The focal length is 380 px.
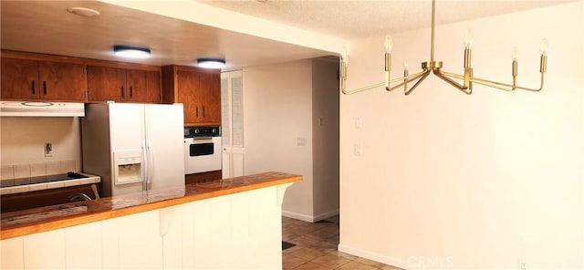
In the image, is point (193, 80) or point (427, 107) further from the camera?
point (193, 80)

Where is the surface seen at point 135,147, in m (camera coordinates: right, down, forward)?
(-1.61, 0.13, 3.91)

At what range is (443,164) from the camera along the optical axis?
10.5 feet

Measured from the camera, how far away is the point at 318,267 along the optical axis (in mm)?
3582

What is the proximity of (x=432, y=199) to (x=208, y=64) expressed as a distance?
2.76m

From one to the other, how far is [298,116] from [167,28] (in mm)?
2719

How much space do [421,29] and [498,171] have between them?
4.30 feet

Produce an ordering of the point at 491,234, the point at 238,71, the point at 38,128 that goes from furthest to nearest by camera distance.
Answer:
the point at 238,71
the point at 38,128
the point at 491,234

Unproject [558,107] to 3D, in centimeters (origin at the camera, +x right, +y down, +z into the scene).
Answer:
(188, -20, 267)

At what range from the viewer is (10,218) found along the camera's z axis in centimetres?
171

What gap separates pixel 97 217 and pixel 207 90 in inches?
130

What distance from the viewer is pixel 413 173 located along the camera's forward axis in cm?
338

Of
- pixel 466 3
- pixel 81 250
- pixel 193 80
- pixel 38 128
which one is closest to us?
pixel 81 250

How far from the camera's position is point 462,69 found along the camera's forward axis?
3057mm

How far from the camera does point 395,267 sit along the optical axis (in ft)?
11.5

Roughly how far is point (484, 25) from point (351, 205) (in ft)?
6.59

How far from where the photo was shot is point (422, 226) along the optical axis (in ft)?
11.0

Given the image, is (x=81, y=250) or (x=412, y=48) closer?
(x=81, y=250)

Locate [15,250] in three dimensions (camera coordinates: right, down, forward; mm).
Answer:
(-1174, 491, 1617)

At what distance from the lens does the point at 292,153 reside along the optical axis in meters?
5.27

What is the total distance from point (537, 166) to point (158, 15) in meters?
2.81

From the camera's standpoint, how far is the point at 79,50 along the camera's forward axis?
3.54 meters

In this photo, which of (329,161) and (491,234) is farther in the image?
(329,161)
